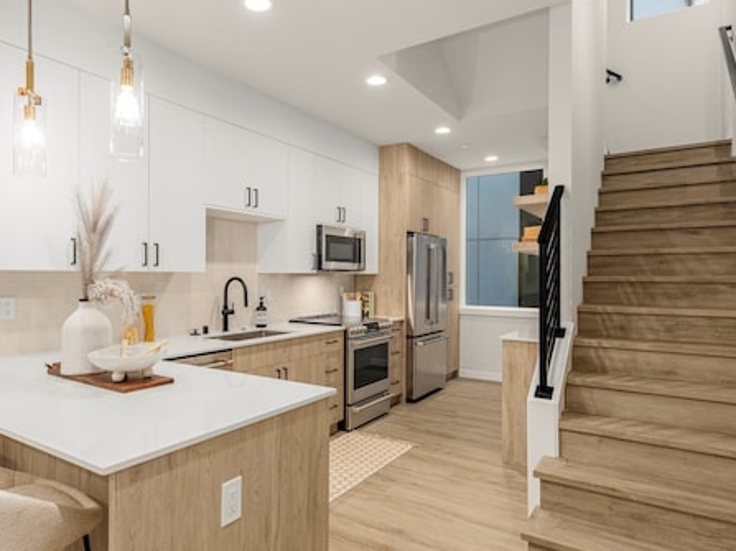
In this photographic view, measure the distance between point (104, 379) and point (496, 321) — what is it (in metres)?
5.36

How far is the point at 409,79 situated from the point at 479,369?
399cm

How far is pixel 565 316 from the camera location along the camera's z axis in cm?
316

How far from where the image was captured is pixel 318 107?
432 cm

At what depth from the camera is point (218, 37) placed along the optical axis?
2972 mm

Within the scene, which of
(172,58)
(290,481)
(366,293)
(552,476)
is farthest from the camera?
(366,293)

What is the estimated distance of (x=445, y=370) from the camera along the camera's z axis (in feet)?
19.9

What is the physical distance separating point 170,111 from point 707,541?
136 inches

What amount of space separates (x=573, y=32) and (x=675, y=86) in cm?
277

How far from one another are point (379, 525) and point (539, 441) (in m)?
0.94

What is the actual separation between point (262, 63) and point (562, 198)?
6.79 feet

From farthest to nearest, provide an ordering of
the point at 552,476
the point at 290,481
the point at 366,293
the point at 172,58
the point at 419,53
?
the point at 366,293 > the point at 419,53 > the point at 172,58 > the point at 552,476 > the point at 290,481

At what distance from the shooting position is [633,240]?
3.82m

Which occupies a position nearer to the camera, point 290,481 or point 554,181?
point 290,481

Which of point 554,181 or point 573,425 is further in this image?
point 554,181

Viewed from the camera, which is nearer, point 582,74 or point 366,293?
point 582,74

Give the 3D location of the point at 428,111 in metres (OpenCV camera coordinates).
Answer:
(0.50, -1.39, 4.44)

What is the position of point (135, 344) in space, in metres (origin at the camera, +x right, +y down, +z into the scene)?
(-0.91, 0.27, 1.93)

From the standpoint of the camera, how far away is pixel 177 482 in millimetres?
1347

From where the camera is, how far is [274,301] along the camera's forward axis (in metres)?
4.55

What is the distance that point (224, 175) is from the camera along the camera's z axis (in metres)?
3.53

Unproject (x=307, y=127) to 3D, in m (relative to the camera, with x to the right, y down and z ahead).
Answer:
(-0.54, -1.29, 4.45)

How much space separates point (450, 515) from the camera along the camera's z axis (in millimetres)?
2878
